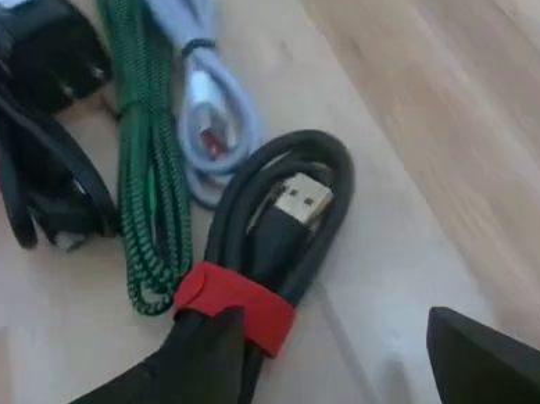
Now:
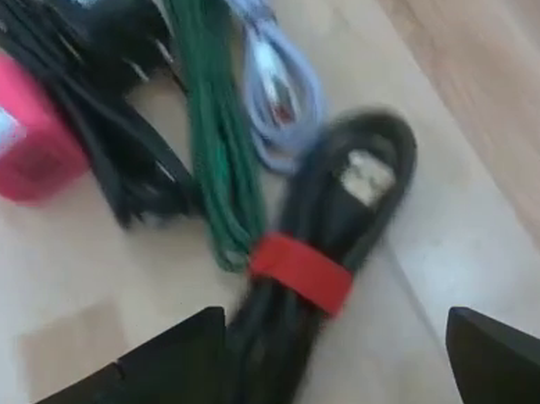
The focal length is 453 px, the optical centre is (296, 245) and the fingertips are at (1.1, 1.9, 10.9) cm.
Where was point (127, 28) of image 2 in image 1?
[56, 42]
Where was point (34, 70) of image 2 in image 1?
out of view
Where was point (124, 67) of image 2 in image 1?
[50, 80]
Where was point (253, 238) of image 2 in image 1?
[177, 276]
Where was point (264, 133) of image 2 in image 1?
[198, 167]
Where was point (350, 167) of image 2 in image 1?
[286, 191]
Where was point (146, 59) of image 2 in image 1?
[77, 78]
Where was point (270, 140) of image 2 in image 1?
[204, 175]
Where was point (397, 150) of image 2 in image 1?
[335, 170]
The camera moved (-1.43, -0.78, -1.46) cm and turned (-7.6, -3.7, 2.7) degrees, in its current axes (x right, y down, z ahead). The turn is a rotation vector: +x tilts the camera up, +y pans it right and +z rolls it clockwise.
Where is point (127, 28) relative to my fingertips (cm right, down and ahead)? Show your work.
In image 1: (56, 42)
Lens distortion: small
Corrected for the turn = (56, 42) rotated by (7.6, 3.7, -2.7) degrees = (66, -15)
Disparity in x = 66 − 127 = -61 px
Pixels from centre = 66 − 296 = -230 px
Depth = (focal length × move right − pixels from centre × move ahead) / disparity = (453 × (-1.43) − (-230) × (-1.46)) / (-61) = (-647.79 − 335.8) / (-61) = -983.59 / (-61) = 16.1 cm
Right of the camera = (x − centre x) × depth / focal length = (127 − 296) × 16.1 / 453 = -6.0 cm
Down from the camera = (y − centre y) × depth / focal length = (28 − 245) × 16.1 / 453 = -7.7 cm
Offset = (right, down, depth) − fingertips = (-6.0, -7.7, 16.1) − (1.1, 1.9, 10.9) = (-7.1, -9.6, 5.2) cm
If I closed now, would that point be between the fingertips? no
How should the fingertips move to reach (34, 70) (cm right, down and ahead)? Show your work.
In image 1: out of view, so can't triangulate
Depth ≈ 17.0 cm
Right of the camera ≈ -10.0 cm
Down from the camera ≈ -6.7 cm
Offset = (right, down, depth) − fingertips = (-10.0, -6.7, 17.0) − (1.1, 1.9, 10.9) = (-11.1, -8.6, 6.1) cm
If I closed now, would that point be between the fingertips? no
